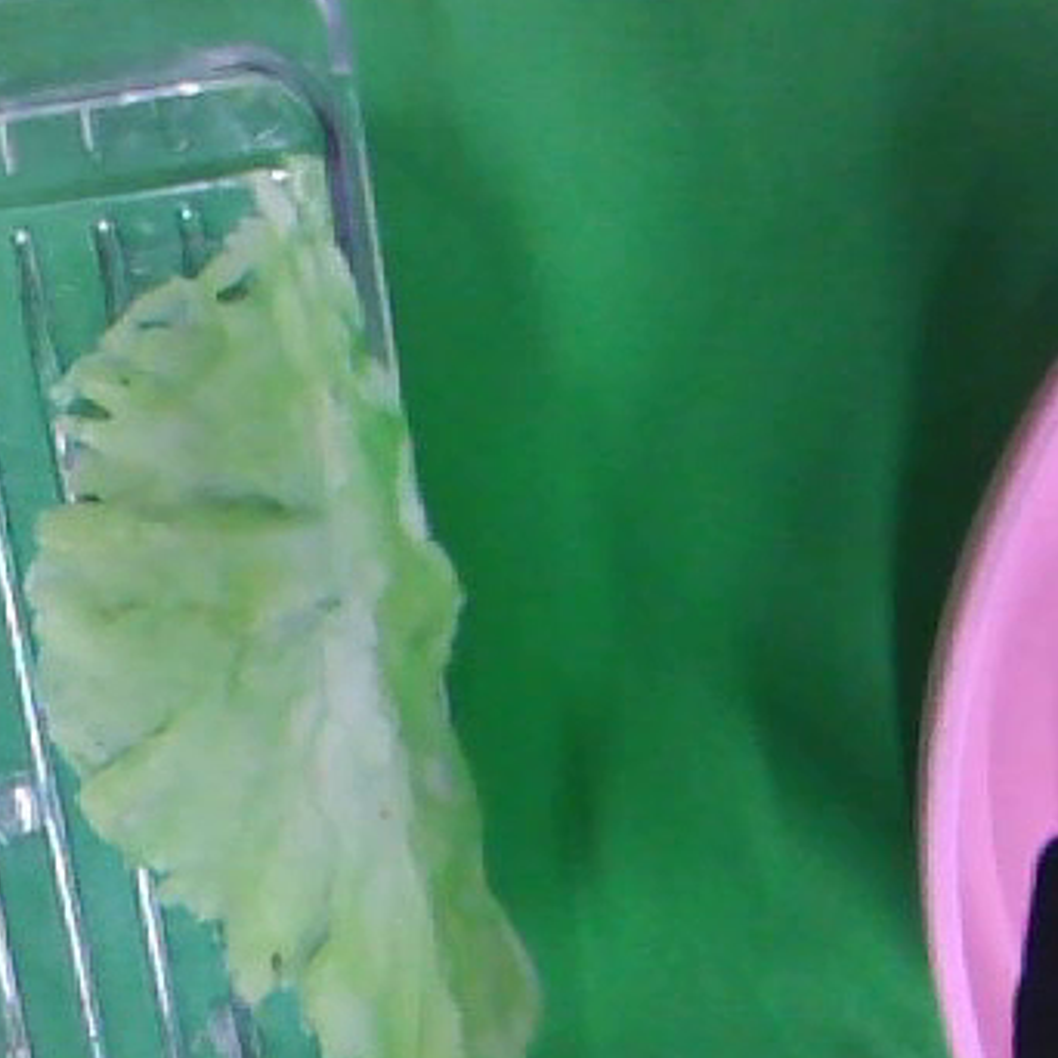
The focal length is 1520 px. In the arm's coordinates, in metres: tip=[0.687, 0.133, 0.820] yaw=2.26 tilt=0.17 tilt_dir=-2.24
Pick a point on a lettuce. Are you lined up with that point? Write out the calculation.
Lettuce: at (245, 598)
Spot straight below the gripper: (480, 661)
Gap right in the image ~ -0.030 m
Gap up in the image ~ 0.011 m
Image right, in the arm's axes = (cos(yaw), sin(yaw)) = (cos(2.26), sin(2.26)) = (-0.636, 0.772)
Image up, in the arm's axes = (-sin(yaw), cos(yaw)) = (-0.772, -0.636)
Move = gap right * image right + gap up * image up = -0.030 * (-0.636, 0.772) + 0.011 * (-0.772, -0.636) = (0.011, -0.030) m
Goal = tip + move = (0.687, 0.133) + (0.011, -0.030) = (0.698, 0.103) m
Length of the move = sqrt(0.011**2 + (-0.030)**2) = 0.032 m
Lined up (within 0.02 m)? 0.032 >= 0.02, so no
